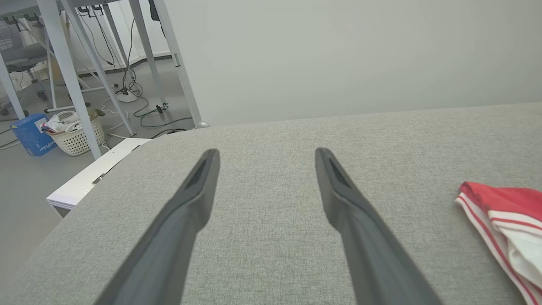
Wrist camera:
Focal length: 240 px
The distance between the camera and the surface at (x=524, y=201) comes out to 8 inches.
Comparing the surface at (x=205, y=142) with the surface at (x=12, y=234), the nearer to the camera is the surface at (x=205, y=142).
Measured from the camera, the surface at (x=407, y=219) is 9 inches away.
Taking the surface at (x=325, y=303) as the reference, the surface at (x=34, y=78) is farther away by 73 inches.
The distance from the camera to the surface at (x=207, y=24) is 22 inches.
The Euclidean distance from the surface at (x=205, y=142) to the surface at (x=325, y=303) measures 12 inches.
